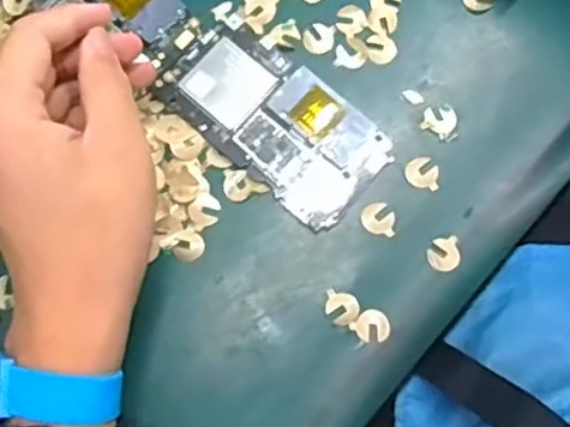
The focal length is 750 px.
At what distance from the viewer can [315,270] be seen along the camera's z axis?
1.320 feet

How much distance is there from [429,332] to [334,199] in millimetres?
87

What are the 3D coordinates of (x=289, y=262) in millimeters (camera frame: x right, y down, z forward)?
(2, 26, 403)

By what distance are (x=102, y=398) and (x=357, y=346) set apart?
0.463 ft

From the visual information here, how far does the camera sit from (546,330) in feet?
1.769

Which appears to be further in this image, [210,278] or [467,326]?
[467,326]

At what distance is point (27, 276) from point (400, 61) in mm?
243

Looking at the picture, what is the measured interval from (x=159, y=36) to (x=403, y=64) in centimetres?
14.2

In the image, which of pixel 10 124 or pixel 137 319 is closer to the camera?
pixel 10 124

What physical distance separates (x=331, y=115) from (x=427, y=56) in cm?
7.0

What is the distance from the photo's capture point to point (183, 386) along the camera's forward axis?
0.387 metres

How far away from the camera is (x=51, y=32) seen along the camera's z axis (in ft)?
1.038

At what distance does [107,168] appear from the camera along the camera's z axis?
0.303 meters

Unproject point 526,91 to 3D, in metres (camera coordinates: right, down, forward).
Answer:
(0.139, -0.071, 0.434)

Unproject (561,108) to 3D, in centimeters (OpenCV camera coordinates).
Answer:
(15.8, -6.0, 43.1)

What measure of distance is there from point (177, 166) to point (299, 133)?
70mm

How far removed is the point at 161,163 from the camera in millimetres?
408

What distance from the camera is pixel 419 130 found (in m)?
0.422

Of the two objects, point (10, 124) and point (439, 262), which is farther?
point (439, 262)

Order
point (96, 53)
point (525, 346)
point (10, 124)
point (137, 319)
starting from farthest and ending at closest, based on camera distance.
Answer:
point (525, 346) → point (137, 319) → point (96, 53) → point (10, 124)

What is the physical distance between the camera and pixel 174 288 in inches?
15.59

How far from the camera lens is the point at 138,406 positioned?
381 mm

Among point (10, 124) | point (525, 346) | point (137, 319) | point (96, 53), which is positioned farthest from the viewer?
point (525, 346)
